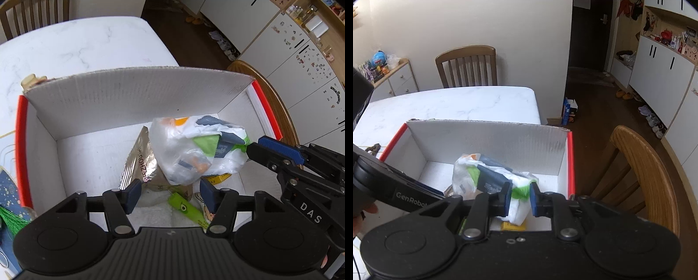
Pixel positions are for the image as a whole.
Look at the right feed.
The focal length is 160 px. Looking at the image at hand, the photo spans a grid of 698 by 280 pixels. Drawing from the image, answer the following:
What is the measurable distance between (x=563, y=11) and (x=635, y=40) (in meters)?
1.83

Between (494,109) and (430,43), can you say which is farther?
(430,43)

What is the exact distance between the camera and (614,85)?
229.3 cm

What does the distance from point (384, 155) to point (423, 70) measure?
1.28 meters

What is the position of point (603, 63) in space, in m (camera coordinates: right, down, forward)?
(1.417, -1.414, 2.516)

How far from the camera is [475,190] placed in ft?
0.61

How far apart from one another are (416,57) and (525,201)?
144.4 centimetres

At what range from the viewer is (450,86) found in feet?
3.81

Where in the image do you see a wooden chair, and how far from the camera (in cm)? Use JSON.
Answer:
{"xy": [644, 173], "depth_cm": 29.7}

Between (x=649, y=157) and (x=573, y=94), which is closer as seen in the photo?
(x=649, y=157)

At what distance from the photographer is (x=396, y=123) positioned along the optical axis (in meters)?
0.42

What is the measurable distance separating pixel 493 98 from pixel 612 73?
2.75 metres

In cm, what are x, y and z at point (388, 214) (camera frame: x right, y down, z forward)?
(-23.0, 12.0, 18.1)

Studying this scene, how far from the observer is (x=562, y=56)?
3.601 ft

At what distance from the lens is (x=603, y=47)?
7.585 feet

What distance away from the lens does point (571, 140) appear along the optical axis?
202 mm

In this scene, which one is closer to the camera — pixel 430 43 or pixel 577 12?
pixel 430 43

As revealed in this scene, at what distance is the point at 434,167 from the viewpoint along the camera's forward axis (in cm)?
29.9
